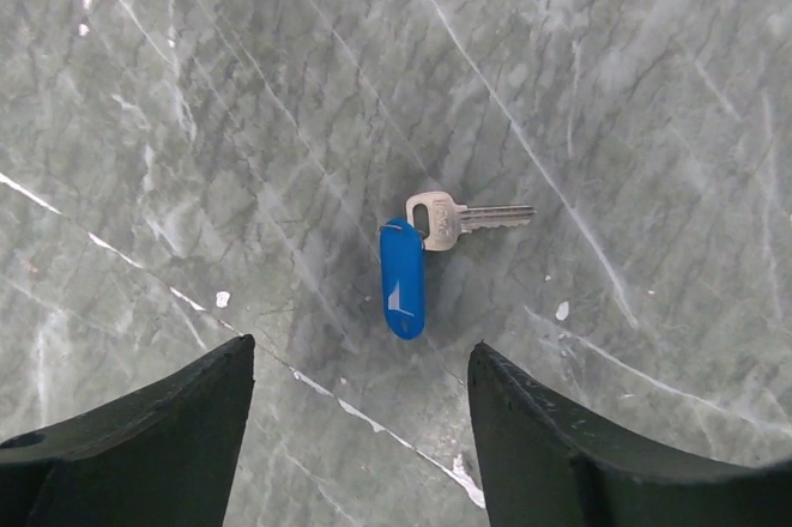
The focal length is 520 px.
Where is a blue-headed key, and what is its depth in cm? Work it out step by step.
Pixel: (401, 246)
Edge pixels: (401, 219), (403, 338)
Span in pixels = sqrt((403 - 401)^2 + (338 - 219)^2) = 119 px
Actual span ≈ 4.8 cm
Distance from the camera = focal length * actual span / span in pixels = 520 * 4.8 / 119 = 21.0 cm
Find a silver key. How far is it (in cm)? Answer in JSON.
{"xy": [454, 220], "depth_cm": 21.1}
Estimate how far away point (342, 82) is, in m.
0.21
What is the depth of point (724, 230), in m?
0.21
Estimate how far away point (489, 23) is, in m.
0.21
